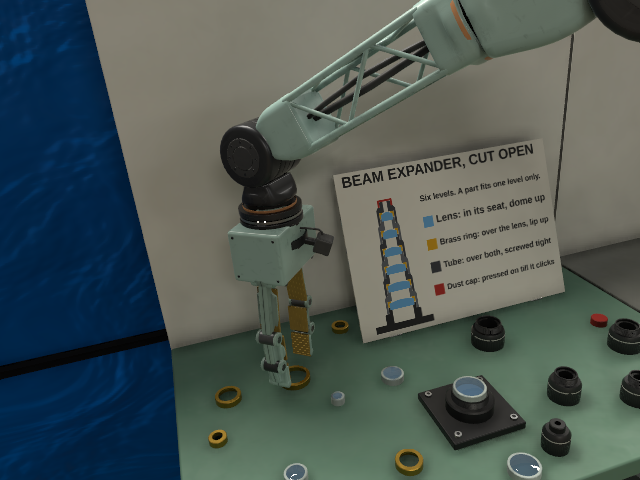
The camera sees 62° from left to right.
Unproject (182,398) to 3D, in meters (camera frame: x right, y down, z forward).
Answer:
(-0.221, 0.254, 0.853)

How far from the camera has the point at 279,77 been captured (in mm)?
858

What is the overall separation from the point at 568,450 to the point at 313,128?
0.524 meters

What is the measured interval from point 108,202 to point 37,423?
1.533ft

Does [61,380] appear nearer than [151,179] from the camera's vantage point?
No

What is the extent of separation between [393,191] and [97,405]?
70.5 cm

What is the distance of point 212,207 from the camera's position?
0.907 m

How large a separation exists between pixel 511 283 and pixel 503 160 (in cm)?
23.2

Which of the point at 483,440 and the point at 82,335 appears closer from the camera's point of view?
the point at 483,440

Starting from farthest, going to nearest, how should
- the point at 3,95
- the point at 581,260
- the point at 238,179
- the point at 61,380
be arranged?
the point at 581,260 → the point at 61,380 → the point at 3,95 → the point at 238,179

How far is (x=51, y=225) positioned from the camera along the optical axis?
88.7cm

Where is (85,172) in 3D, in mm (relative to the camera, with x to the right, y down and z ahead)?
(-384, -110, 870)

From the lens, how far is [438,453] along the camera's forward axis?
2.319 feet

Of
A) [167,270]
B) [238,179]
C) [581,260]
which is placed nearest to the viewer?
[238,179]

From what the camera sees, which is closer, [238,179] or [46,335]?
[238,179]

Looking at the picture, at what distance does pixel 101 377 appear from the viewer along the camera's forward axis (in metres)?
1.023

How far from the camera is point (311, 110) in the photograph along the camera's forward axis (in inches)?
24.14

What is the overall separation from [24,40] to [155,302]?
1.570 ft

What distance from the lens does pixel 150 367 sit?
1045mm

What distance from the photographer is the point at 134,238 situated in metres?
0.936

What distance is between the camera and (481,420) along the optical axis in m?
0.732

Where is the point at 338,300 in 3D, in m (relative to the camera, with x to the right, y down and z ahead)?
(0.037, 0.120, 1.052)

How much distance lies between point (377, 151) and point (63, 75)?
0.523 metres
